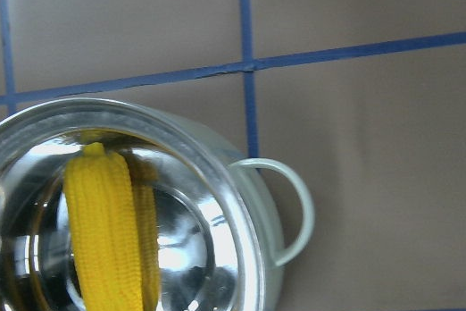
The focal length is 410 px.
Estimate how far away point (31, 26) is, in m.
0.41
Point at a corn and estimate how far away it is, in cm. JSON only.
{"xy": [113, 258], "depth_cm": 31.5}
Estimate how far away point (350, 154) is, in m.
0.37
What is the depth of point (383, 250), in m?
0.37
